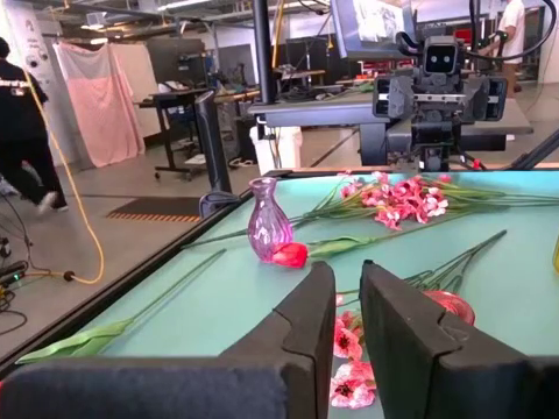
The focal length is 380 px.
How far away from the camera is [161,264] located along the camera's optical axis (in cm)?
55.5

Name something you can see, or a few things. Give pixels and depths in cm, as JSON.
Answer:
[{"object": "table", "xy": [451, 262], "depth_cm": 44.1}]

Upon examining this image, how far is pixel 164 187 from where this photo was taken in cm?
407.8

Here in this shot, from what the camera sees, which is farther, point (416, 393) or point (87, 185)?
point (87, 185)

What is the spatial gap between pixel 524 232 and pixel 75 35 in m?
6.303

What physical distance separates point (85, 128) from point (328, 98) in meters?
5.038

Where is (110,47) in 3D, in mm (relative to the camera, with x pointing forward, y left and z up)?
(5243, 2242, 2168)

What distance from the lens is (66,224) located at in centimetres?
343.5

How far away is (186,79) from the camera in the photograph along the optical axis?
13.424 feet

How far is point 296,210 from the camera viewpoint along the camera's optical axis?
678mm

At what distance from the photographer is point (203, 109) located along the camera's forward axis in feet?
8.269

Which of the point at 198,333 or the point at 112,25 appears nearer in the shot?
the point at 198,333

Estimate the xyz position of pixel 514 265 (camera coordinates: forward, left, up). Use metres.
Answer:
(0.414, -0.274, -0.066)

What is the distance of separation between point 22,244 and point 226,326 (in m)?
3.324

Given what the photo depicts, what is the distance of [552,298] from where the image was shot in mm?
351

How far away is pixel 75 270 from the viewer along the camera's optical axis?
257.3 cm

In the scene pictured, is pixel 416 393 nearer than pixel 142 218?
Yes

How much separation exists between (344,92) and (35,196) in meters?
3.358
